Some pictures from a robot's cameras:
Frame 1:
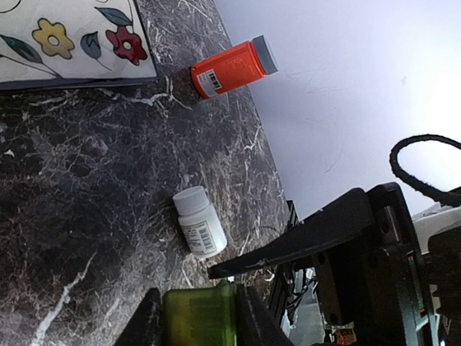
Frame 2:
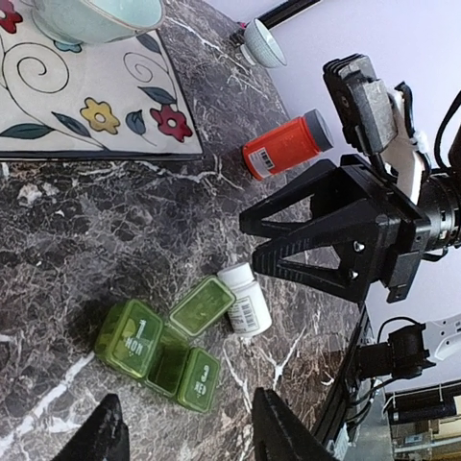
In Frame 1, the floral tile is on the left.
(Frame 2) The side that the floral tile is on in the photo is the left.
